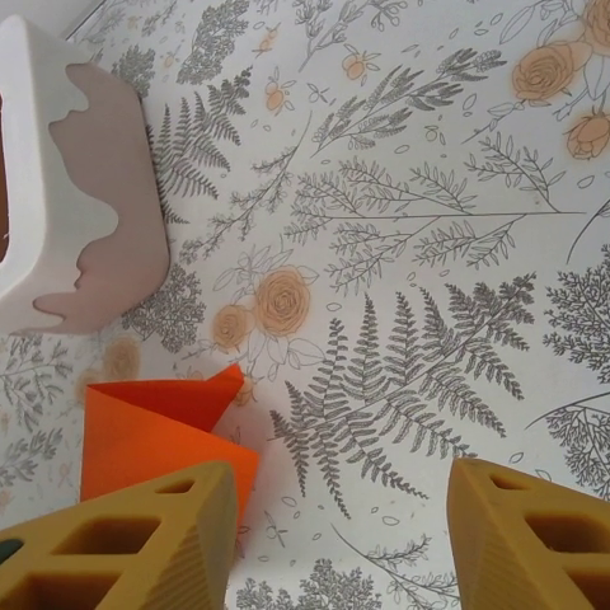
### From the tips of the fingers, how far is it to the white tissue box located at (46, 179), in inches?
10.4

